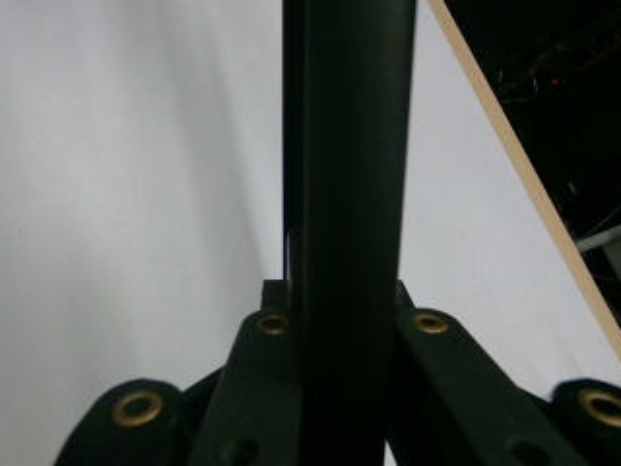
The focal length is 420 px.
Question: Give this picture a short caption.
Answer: Black gripper over a white tabletop

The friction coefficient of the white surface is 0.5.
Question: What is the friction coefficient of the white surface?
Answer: The white surface has a friction coefficient of 0.5.

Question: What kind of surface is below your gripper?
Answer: A plain white, flat surface with a light wood-coloured edge.

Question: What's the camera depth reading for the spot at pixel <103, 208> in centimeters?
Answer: It's roughly 18.0 cm from the lens.

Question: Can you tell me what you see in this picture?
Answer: A black gripper with brass-coloured rings at its joints is over a plain white surface, with a dark, cluttered area past the edge at the upper right.

